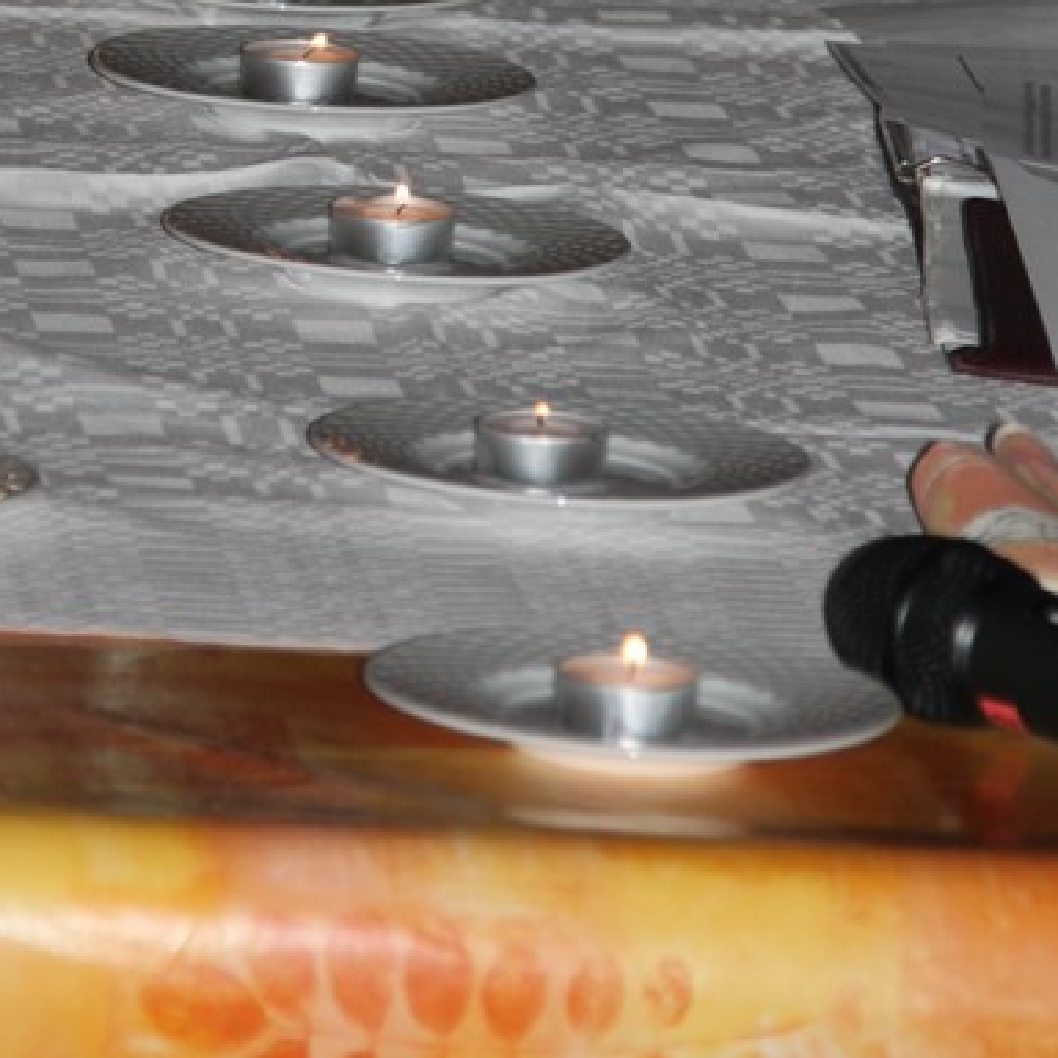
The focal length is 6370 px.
Query: Let me check the distance from the spot at pixel [687, 183] to the white saucer @ [709, 739]. Give it in m. A rough figure will do.
Result: Somewhere around 0.4m.
Query: How far would I have to move to get from the spot at pixel [166, 73] to the spot at pixel [64, 17] in a straight line in m? A rough figure will do.
Result: Somewhere around 0.1m.
Query: Could you estimate how far the white saucer @ [709, 739] is from the camera in m? A rough figure will do.
Result: Its depth is about 1.5m.
Query: From the camera, how far is the spot at pixel [166, 73] in m? A rough figure will do.
Result: Roughly 1.9m from the viewpoint.
Query: Pick the nearer of the spot at pixel [480, 714] and the spot at pixel [687, 183].
Result: The spot at pixel [480, 714].
